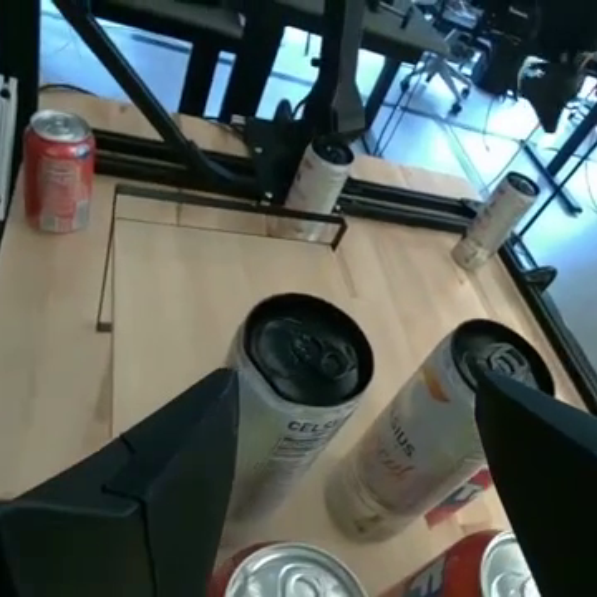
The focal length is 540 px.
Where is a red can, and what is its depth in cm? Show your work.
Pixel: (58, 140)
Edges: (59, 111), (59, 231)
Size in the image = 231 - 111 = 120 px
Physical size ≈ 12.5 cm
Distance from the camera = focal length * physical size / size in the image = 540 * 12.5 / 120 = 56.2 cm
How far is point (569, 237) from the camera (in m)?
3.121
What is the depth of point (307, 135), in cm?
70.1
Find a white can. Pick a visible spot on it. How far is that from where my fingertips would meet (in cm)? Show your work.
Where the fingertips would meet: pixel (373, 390), depth ≈ 10.9 cm
White can: pixel (513, 198), depth ≈ 76.1 cm
Forward = object depth - fingertip depth = 76.1 - 10.9 = 65.2 cm
Right of the fingertips ≈ 26.1 cm
Down from the fingertips ≈ -16.1 cm
Distance = sqrt(forward^2 + right^2 + down^2) = sqrt(65.2^2 + 26.1^2 + (-16.1)^2) = 72.1 cm
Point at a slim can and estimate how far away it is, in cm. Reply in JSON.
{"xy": [302, 362], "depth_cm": 20.5}
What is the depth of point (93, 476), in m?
0.063
